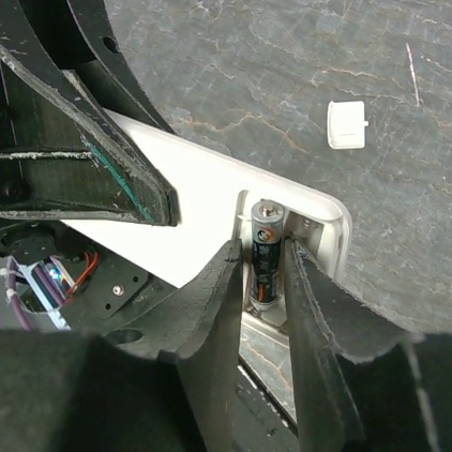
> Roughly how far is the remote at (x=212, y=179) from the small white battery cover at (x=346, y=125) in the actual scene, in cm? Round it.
My estimate is 33 centimeters.
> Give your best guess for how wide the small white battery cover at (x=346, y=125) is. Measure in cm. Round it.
Maybe 4 centimeters.
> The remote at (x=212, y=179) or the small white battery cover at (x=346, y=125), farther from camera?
The small white battery cover is further away.
